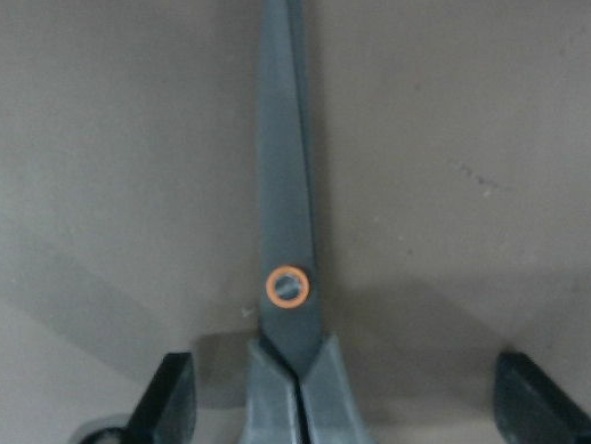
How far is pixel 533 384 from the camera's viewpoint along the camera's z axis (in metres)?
0.118

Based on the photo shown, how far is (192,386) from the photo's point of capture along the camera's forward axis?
0.138 m

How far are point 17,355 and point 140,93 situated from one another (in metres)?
0.083

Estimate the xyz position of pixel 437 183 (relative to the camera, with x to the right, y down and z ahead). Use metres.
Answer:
(0.035, -0.010, 0.131)

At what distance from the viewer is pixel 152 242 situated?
141mm

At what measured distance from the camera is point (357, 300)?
13.9 centimetres

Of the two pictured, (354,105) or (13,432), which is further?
(13,432)

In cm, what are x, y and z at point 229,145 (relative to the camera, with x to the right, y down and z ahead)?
(-1.6, -1.9, 13.4)

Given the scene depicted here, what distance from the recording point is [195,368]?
147 millimetres

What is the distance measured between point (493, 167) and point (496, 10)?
36 mm

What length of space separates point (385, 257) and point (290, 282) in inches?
0.99

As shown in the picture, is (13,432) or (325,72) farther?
(13,432)

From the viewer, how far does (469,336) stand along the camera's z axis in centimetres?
13.8

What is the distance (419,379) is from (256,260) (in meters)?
0.054

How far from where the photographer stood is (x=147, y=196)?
0.456ft

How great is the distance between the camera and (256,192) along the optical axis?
13.6 centimetres

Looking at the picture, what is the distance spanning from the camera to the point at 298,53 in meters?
0.128

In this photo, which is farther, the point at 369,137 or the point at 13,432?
the point at 13,432

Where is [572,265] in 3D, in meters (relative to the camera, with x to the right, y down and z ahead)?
(0.069, 0.011, 0.132)

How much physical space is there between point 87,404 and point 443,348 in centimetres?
10.1

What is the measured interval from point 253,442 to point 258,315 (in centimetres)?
3.2
